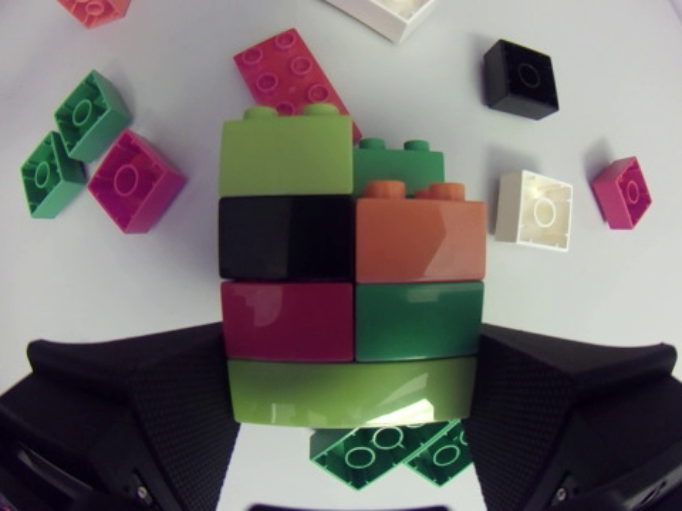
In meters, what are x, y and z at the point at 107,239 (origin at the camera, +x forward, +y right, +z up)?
(0.128, -0.115, 0.006)

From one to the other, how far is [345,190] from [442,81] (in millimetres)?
100

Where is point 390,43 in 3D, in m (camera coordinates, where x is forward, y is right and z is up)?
(0.130, 0.023, 0.102)

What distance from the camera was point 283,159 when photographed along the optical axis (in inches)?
2.97

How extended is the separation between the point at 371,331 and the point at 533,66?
145 mm

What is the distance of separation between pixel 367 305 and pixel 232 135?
0.055 metres

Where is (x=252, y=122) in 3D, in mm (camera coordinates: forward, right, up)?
(75, -23, 33)

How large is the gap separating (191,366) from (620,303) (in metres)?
0.230

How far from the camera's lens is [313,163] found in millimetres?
75

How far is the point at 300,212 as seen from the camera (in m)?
0.077

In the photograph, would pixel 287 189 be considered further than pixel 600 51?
No

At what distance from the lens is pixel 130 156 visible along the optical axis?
116mm

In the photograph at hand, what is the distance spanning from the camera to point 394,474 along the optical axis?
0.481 ft

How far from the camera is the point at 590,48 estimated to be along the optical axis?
0.447 ft

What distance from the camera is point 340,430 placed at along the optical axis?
123 millimetres

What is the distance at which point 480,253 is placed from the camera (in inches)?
3.04

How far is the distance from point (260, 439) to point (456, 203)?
0.141 m

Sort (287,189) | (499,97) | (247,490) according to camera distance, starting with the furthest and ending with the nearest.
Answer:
1. (247,490)
2. (499,97)
3. (287,189)

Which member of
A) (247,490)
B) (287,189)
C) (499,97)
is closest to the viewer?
(287,189)

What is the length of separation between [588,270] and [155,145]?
0.781 ft

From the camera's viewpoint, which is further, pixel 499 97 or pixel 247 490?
pixel 247 490

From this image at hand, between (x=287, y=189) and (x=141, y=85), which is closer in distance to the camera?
(x=287, y=189)

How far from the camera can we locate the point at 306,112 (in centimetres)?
7.8
